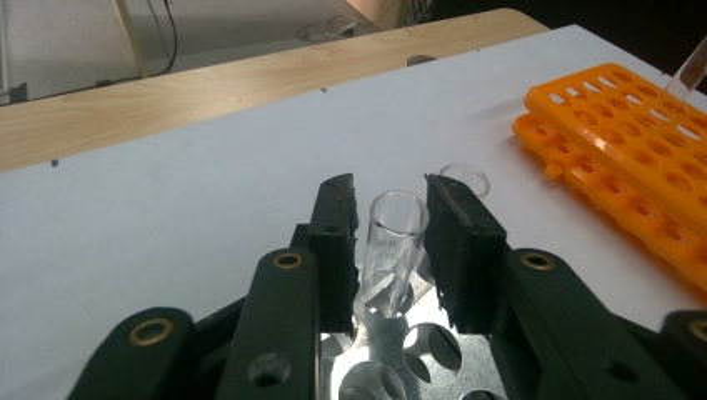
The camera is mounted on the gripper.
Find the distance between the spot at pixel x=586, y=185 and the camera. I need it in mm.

about 254 mm

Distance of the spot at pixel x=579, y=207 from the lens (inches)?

about 10.5 in

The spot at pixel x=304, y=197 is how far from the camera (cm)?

about 23.8 cm

